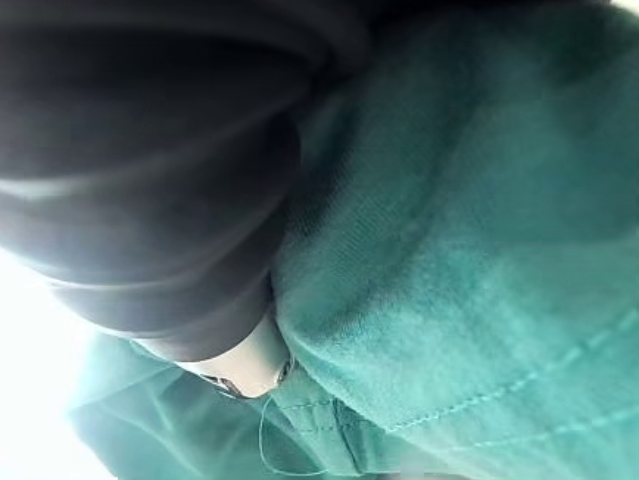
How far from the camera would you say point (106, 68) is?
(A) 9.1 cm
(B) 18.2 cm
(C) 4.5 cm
(C)

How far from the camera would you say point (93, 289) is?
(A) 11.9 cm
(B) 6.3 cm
(B)

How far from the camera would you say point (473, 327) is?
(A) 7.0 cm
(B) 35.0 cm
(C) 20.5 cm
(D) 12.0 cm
(A)

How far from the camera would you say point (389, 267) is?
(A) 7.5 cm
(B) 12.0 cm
(A)

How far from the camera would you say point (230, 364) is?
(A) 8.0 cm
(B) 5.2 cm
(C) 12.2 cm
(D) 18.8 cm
(A)

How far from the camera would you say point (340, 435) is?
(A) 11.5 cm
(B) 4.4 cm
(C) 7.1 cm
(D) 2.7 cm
(A)

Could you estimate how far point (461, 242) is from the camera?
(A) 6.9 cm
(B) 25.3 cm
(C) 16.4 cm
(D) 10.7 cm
(A)

